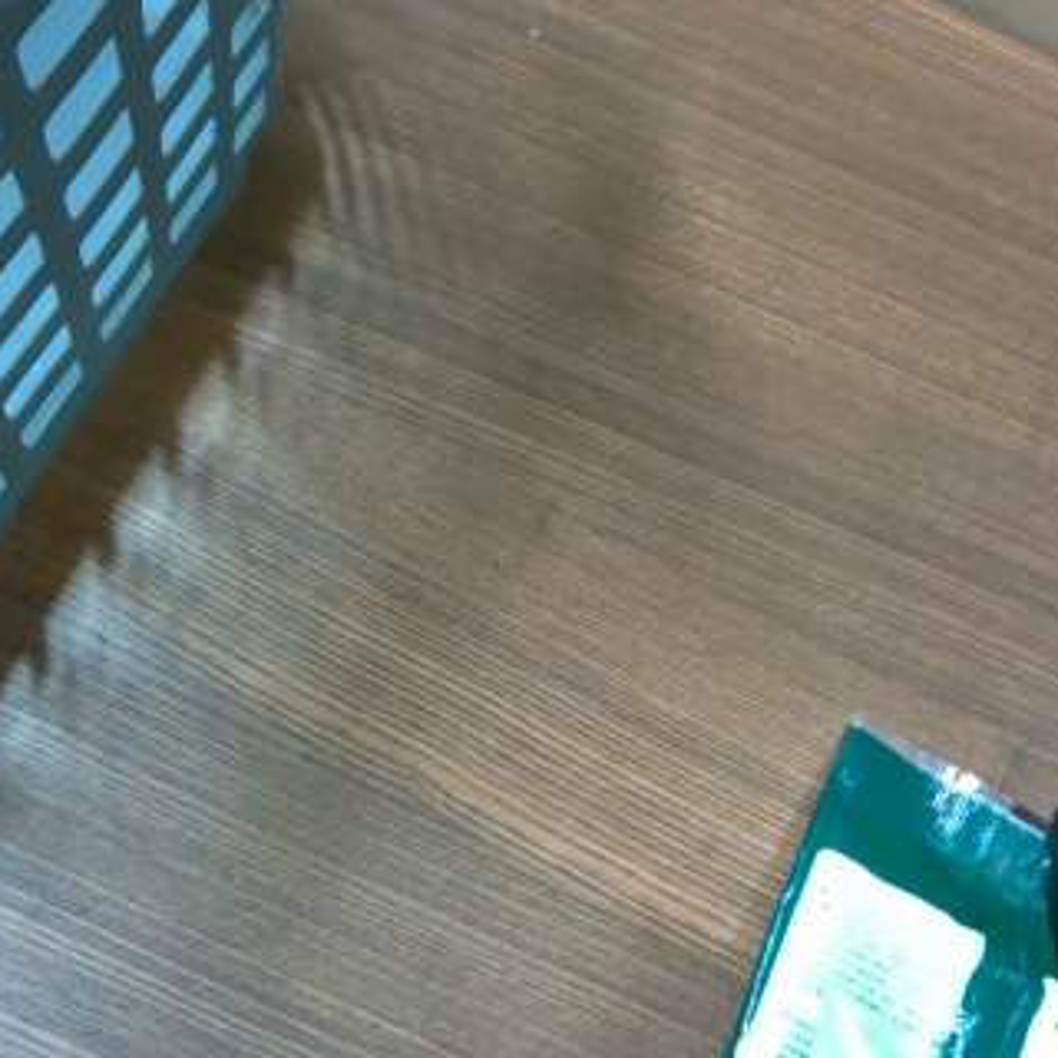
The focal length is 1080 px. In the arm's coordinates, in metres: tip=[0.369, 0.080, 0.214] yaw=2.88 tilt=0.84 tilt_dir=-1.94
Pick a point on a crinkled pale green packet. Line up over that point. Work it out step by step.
Crinkled pale green packet: at (907, 970)
Going straight down, the gripper lands at: (402, 877)
Gap right in the picture ≈ 0.144 m
Gap up in the picture ≈ -0.025 m
Picture right, in the arm's axes = (cos(yaw), sin(yaw)) = (cos(2.88), sin(2.88)) = (-0.966, 0.259)
Picture up, in the arm's axes = (-sin(yaw), cos(yaw)) = (-0.259, -0.966)
Move = gap right × picture right + gap up × picture up = 0.144 × (-0.966, 0.259) + (-0.025) × (-0.259, -0.966) = (-0.133, 0.061) m
Target = tip + move = (0.369, 0.080) + (-0.133, 0.061) = (0.236, 0.141) m
Distance to move = √((-0.133)² + 0.061²) = 0.146 m
Lined up before the move (within 0.02 m)? 0.146 ≥ 0.02, so no
